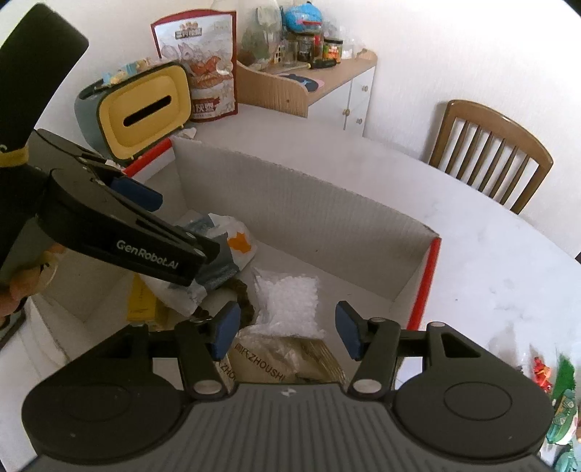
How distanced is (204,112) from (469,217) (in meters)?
0.507

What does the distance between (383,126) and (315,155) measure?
779 mm

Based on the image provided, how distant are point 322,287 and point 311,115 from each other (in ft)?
1.386

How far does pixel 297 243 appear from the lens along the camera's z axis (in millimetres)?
275

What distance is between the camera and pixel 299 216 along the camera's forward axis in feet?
0.815

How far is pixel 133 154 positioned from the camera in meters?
0.385

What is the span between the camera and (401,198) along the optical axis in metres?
0.362

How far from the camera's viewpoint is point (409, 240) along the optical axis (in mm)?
197

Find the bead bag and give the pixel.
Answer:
(286, 301)

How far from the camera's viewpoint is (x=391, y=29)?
2.317 ft

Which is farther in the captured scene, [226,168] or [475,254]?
[475,254]

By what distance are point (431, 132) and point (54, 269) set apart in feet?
3.846

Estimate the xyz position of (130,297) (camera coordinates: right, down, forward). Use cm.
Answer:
(-14.8, 5.2, 22.4)

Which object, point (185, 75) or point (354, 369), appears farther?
point (185, 75)

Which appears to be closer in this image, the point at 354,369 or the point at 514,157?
the point at 354,369

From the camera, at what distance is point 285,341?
196mm

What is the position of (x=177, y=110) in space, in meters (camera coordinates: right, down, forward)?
(-0.198, -0.238, 0.423)

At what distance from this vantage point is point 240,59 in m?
0.572
